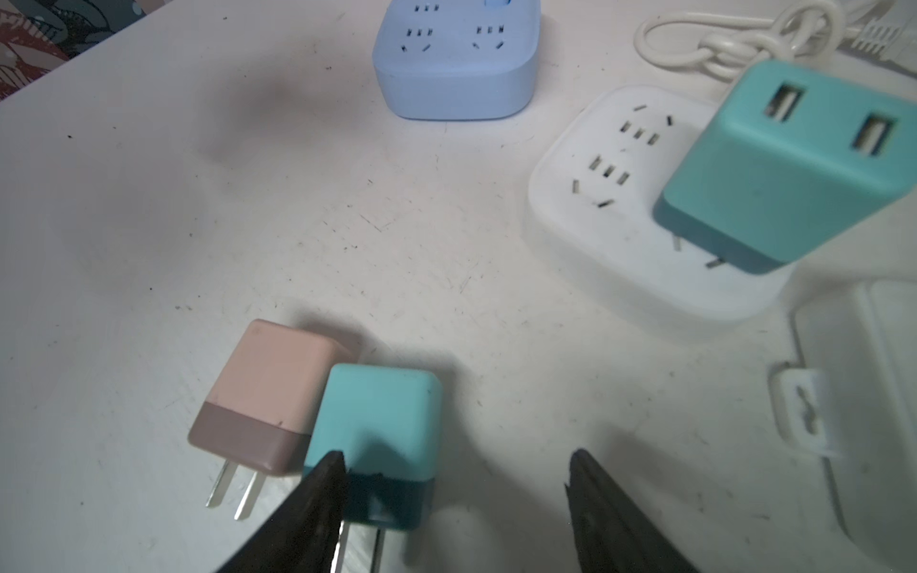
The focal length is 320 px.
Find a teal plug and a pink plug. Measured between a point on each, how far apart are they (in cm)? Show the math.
Teal plug: at (378, 426), depth ≈ 10.5 cm
Pink plug: at (268, 392), depth ≈ 11.4 cm
Offset in the image plane ≈ 4.2 cm
Depth offset = 11.4 − 10.5 = 0.9 cm
Distance = √(offset in the image plane² + depth offset²) = √(4.2² + 0.9²) = 4.3 cm
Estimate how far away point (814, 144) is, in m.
0.07
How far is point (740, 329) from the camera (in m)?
0.13
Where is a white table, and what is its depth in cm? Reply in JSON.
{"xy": [148, 198], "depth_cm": 20.2}
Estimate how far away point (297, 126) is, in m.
0.21
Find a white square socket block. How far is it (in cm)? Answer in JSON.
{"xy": [620, 198], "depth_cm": 12.7}
